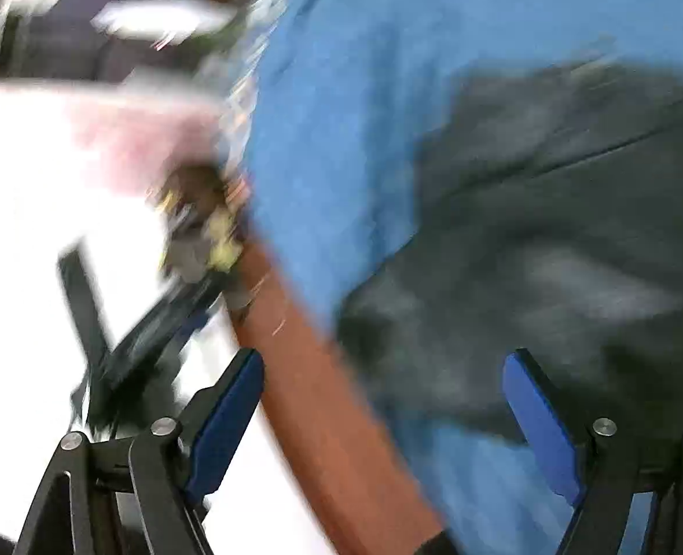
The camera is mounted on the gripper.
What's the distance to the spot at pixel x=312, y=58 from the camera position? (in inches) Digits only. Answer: 19.2
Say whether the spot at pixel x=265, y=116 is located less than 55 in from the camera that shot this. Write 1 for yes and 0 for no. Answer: 1
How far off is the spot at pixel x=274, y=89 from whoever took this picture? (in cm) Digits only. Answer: 58.6
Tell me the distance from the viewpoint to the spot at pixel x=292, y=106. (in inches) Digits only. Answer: 20.9
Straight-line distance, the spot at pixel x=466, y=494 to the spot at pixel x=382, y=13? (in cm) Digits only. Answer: 54.2
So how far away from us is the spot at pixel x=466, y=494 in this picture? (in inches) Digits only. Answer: 9.9
